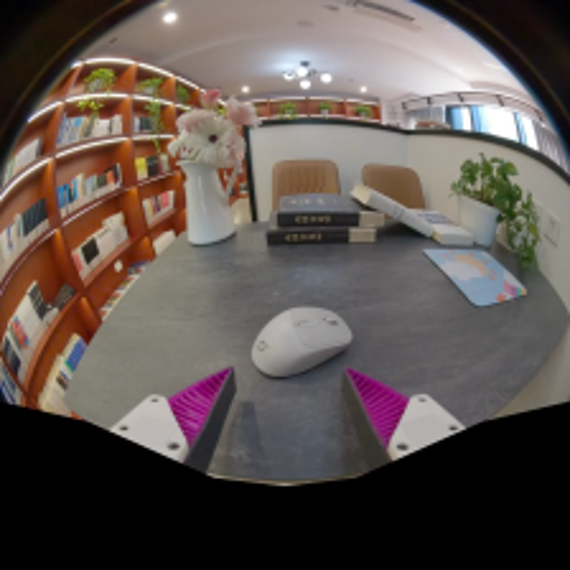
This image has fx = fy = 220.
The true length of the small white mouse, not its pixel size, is 0.099 meters.
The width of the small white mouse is 0.061 meters.
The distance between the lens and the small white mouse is 0.203 meters.
